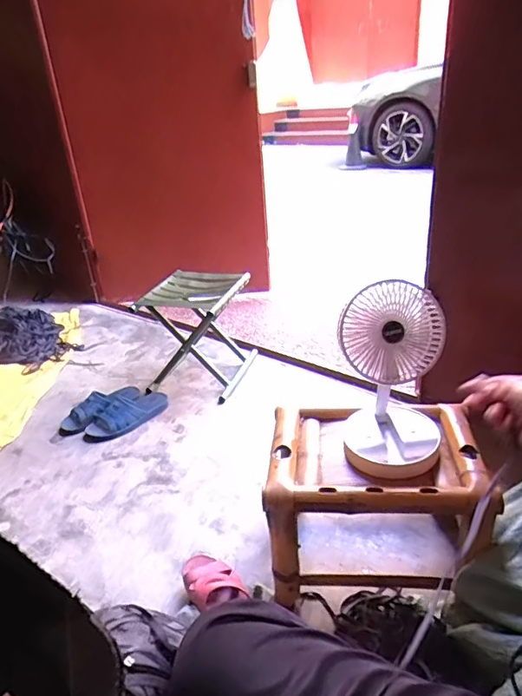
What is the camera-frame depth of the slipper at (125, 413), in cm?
142.8
